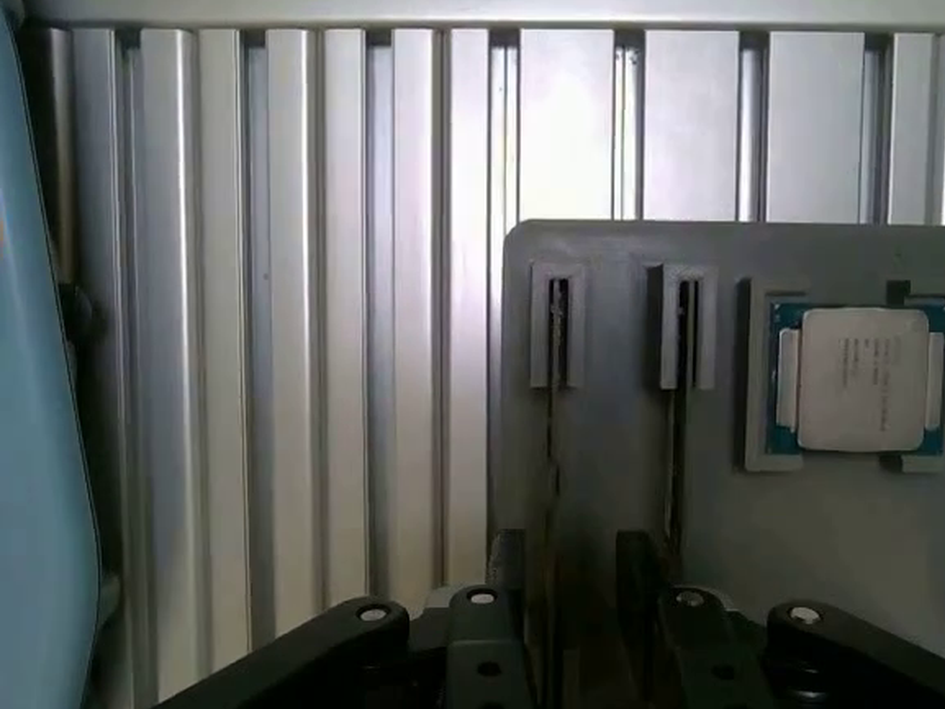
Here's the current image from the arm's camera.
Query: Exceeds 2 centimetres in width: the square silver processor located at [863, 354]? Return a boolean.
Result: true
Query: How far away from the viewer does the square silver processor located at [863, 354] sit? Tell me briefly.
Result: 18.7 centimetres from the camera.
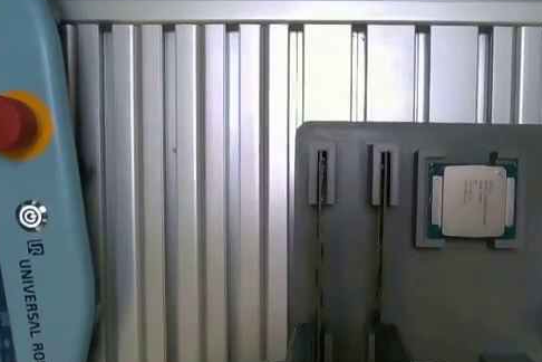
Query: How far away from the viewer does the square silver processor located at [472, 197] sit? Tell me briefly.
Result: 25.8 centimetres from the camera.
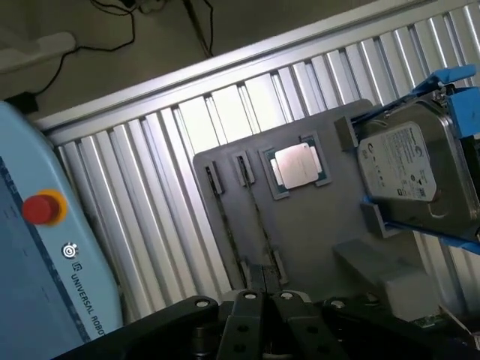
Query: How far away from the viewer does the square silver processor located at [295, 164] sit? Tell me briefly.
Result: 31.2 centimetres from the camera.
